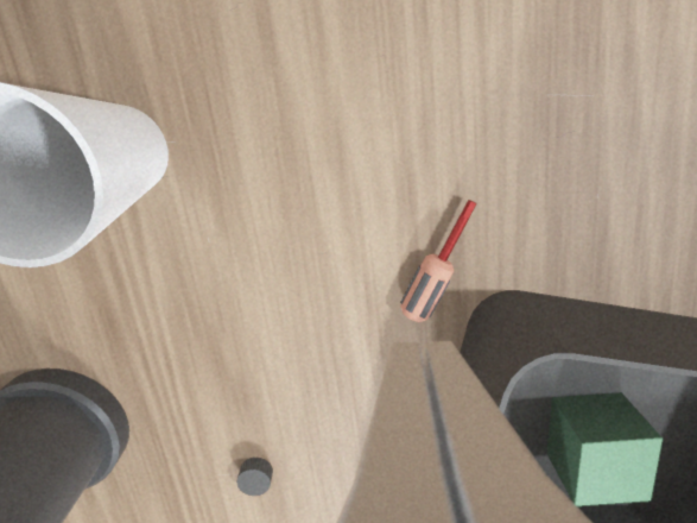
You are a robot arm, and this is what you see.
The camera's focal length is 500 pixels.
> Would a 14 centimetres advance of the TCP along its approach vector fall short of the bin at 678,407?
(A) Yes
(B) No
A
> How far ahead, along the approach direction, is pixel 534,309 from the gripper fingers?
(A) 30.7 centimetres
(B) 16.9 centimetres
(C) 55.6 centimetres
B
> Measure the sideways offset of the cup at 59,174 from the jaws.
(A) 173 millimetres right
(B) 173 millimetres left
B
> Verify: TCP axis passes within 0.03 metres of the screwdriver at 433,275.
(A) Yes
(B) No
B
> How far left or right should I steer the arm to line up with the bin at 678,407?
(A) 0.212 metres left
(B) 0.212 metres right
B
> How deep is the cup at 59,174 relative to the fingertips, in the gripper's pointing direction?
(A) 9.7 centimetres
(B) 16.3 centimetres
B
